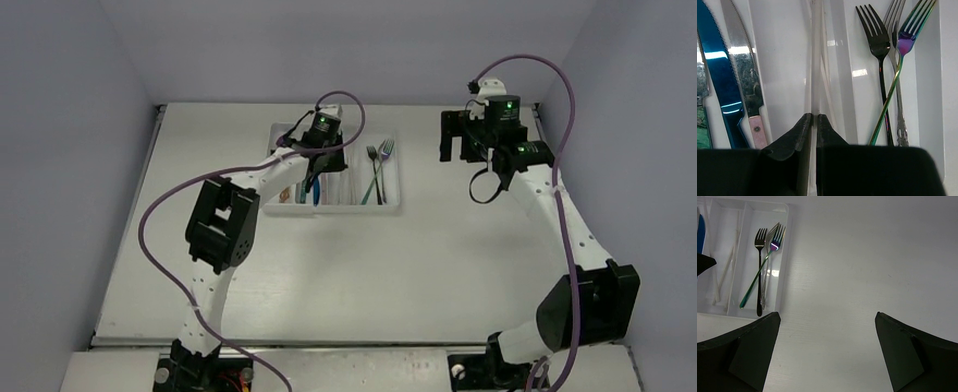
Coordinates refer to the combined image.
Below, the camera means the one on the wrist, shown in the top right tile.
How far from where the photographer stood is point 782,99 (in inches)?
7.07

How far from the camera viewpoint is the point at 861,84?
7.93 inches

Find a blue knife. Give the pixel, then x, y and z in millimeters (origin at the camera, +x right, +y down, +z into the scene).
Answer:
[715, 66], at (-99, -28, 155)

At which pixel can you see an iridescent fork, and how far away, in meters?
[910,28], 0.194 meters

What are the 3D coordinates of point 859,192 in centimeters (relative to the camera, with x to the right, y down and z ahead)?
(0.5, 1.5, 3.0)

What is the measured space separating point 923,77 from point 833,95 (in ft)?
0.370

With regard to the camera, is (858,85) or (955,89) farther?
(955,89)

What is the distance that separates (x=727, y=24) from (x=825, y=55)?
9.4cm

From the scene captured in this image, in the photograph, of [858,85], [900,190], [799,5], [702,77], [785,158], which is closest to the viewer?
[900,190]

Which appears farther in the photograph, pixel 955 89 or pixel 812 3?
pixel 955 89

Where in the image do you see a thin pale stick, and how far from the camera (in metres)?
[815, 52], 0.184 metres

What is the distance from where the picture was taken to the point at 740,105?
0.165 meters

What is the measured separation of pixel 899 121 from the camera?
0.217 metres

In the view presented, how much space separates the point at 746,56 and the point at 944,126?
262mm

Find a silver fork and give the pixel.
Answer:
(898, 98)

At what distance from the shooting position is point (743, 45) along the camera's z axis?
0.161m

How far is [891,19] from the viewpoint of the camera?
0.635ft

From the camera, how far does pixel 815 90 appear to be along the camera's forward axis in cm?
18.8

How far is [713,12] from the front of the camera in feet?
0.496

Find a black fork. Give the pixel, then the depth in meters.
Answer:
[876,28], 0.187 meters

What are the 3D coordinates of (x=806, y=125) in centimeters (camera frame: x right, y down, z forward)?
(-1.4, 1.8, 11.9)

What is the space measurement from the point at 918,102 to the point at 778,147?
20.3 cm
